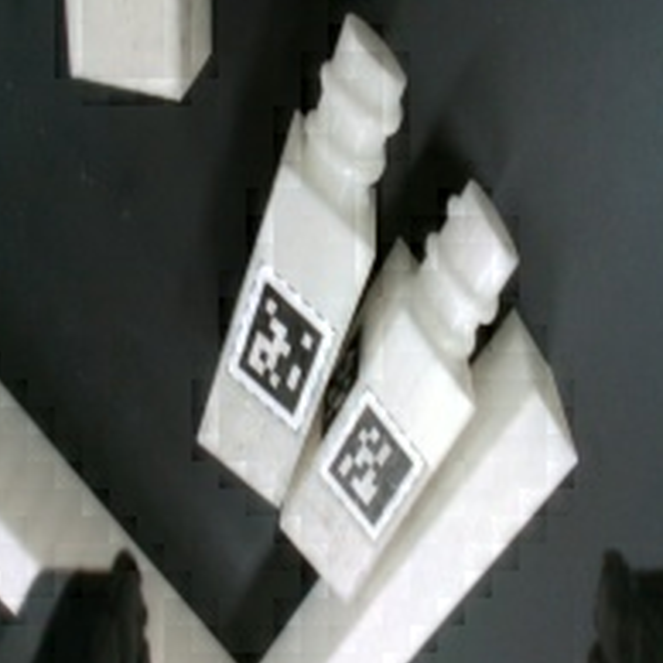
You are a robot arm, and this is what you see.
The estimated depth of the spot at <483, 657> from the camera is 232mm.
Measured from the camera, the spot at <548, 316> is 187mm away.
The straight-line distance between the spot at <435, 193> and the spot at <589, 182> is 48mm.
